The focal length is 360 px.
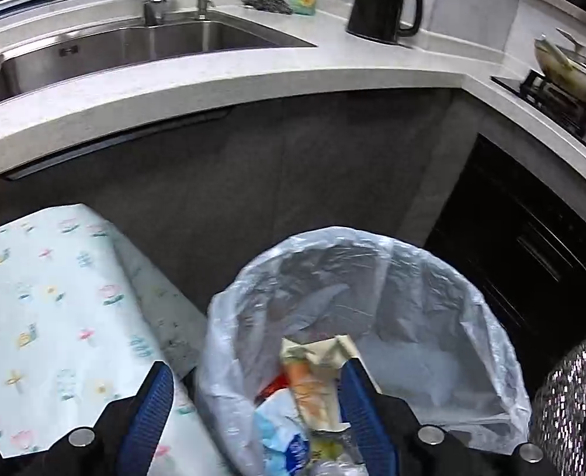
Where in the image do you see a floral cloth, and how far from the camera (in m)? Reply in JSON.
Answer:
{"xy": [20, 302], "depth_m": 0.216}

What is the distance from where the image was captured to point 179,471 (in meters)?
0.161

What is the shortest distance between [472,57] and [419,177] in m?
0.467

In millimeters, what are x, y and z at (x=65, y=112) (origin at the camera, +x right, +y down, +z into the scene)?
(-233, -139, 306)

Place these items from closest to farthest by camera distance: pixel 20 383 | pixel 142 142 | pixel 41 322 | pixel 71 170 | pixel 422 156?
pixel 20 383 → pixel 41 322 → pixel 71 170 → pixel 142 142 → pixel 422 156

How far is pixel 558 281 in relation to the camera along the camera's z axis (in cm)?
70.4

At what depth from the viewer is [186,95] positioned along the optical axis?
1.264ft

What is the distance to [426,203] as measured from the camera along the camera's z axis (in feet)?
3.237

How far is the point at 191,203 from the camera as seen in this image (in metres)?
0.520

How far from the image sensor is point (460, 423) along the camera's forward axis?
0.255 metres

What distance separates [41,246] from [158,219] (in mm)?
242

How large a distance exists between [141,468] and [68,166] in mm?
378

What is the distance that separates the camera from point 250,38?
668 millimetres

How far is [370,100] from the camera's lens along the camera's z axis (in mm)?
611

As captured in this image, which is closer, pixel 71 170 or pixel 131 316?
pixel 131 316

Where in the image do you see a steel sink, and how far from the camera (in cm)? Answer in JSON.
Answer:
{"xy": [137, 45], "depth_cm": 69.4}

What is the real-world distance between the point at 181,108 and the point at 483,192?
2.466 ft

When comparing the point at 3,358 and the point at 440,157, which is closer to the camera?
the point at 3,358

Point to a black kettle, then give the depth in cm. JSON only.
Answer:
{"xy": [382, 7], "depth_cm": 68.1}

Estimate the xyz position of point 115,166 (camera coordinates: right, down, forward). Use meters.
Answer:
(-0.212, -0.092, 0.395)

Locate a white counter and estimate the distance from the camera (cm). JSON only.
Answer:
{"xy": [196, 86], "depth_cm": 38.5}

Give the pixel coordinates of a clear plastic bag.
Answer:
(371,267)
